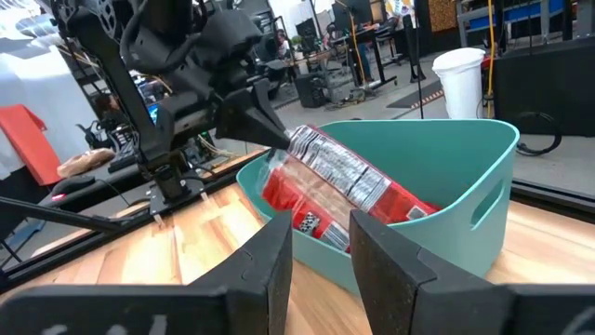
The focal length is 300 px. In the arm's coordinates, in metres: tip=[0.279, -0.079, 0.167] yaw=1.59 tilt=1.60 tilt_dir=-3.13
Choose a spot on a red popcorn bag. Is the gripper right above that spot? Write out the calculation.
Red popcorn bag: at (349, 181)
Spot straight below the gripper: below the picture
Offset right in the picture ≈ 0.020 m
Offset up in the picture ≈ 0.156 m
Picture right, in the arm's axes = (cos(yaw), sin(yaw)) = (cos(1.59), sin(1.59)) = (-0.019, 1.000)
Picture up, in the arm's axes = (-sin(yaw), cos(yaw)) = (-1.000, -0.019)
Move = offset right × picture right + offset up × picture up = 0.020 × (-0.019, 1.000) + 0.156 × (-1.000, -0.019) = (-0.156, 0.017) m
Target = tip + move = (0.279, -0.079) + (-0.156, 0.017) = (0.123, -0.062) m
Length of the move = √((-0.156)² + 0.017²) = 0.157 m
Lined up (within 0.02 m)? 0.157 ≥ 0.02, so no
